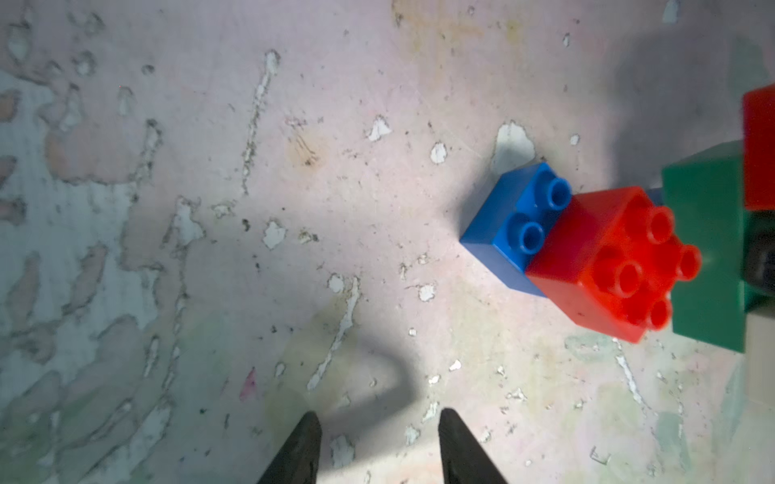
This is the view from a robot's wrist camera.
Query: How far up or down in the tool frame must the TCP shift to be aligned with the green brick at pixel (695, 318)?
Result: Up: 0.8 inches
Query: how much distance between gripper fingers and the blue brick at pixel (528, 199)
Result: About 3.3 inches
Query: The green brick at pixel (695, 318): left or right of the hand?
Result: Right
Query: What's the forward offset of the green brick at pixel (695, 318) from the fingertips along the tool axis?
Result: About 0.9 inches
